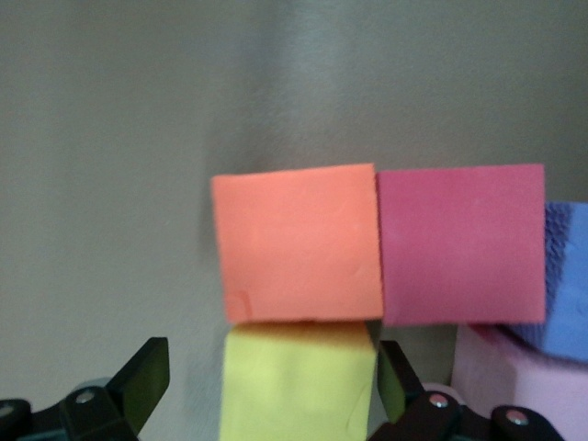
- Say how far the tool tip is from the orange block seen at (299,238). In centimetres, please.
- 6.4 cm.
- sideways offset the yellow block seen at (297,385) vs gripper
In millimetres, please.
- Right by 10 mm.
